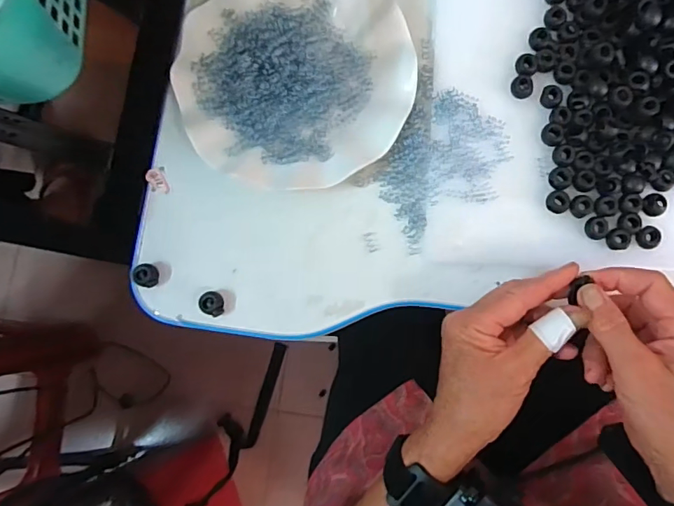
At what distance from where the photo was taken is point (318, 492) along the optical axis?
1.599 ft

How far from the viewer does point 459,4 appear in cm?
39.4

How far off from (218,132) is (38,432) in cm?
82.5

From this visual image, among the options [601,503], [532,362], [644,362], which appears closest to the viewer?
[644,362]

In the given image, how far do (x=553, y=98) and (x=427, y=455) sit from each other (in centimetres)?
28.4

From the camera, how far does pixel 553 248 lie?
355mm

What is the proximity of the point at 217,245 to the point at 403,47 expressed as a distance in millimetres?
215

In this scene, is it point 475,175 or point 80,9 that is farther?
point 475,175

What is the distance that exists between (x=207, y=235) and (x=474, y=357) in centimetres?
23.4

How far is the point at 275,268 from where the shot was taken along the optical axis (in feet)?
1.32

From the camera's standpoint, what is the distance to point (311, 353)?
110.1 centimetres

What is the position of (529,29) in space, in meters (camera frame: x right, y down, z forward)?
(0.156, -0.181, 0.376)

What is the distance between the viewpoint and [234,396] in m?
1.06

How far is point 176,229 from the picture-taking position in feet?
1.38

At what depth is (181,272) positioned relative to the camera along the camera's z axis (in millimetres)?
412

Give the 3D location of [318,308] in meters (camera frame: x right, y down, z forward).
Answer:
(-0.012, 0.044, 0.391)

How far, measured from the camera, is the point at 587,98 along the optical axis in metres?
0.35

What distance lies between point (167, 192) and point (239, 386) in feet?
2.36

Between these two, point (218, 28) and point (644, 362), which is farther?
point (218, 28)

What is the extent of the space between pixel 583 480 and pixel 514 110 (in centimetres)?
34.7

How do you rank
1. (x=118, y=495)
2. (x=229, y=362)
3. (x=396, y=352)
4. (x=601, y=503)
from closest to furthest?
(x=601, y=503) → (x=396, y=352) → (x=118, y=495) → (x=229, y=362)

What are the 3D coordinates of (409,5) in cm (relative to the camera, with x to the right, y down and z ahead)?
(6.2, -20.5, 40.2)

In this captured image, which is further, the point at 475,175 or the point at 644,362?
the point at 475,175
